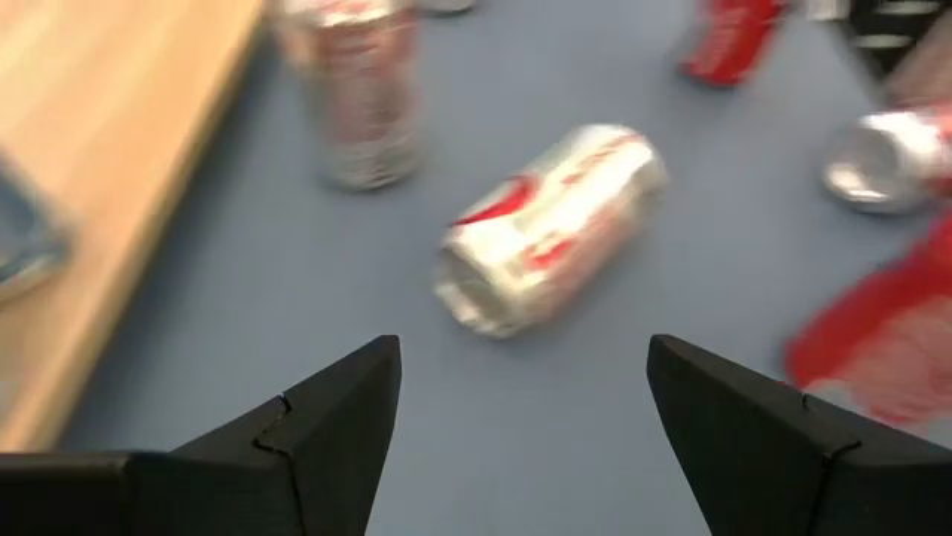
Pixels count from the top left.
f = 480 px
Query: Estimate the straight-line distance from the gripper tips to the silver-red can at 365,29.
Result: The separation between the fingertips and the silver-red can at 365,29 measures 17.6 cm.
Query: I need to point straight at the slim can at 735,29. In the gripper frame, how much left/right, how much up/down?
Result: The sideways and vertical offset from the gripper's axis to the slim can at 735,29 is 17.8 cm right and 10.5 cm up.
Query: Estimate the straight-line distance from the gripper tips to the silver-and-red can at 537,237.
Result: The separation between the fingertips and the silver-and-red can at 537,237 measures 10.7 cm.
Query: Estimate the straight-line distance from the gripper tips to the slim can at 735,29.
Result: The separation between the fingertips and the slim can at 735,29 measures 36.3 cm.
